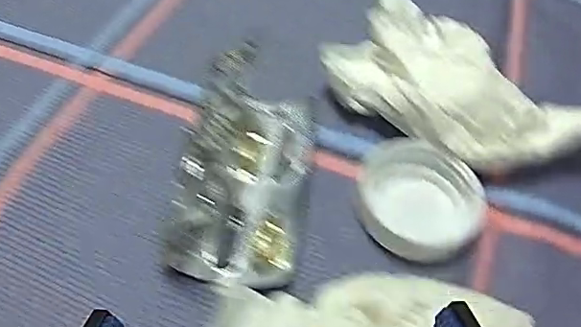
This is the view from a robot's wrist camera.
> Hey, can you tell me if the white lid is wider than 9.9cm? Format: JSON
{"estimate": false}
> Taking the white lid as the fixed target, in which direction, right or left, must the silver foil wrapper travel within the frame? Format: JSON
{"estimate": "right"}
